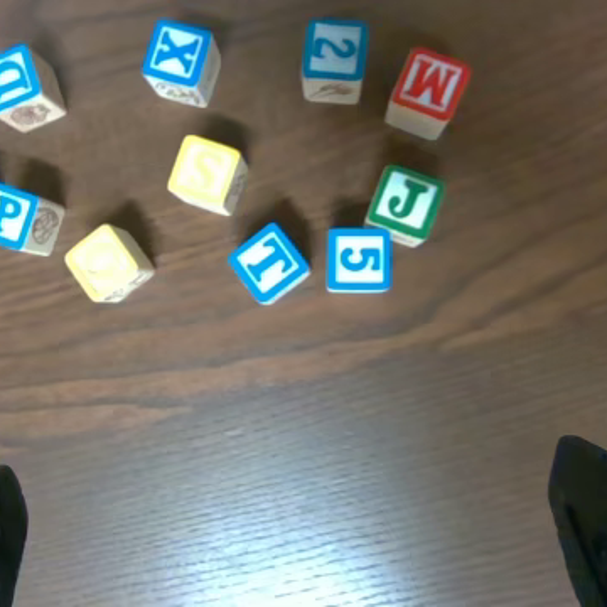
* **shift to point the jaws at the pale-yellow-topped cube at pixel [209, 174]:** 0.031 m left / 0.015 m up.
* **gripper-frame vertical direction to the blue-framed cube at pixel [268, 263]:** Down.
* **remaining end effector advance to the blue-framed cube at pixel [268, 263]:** 0.181 m.
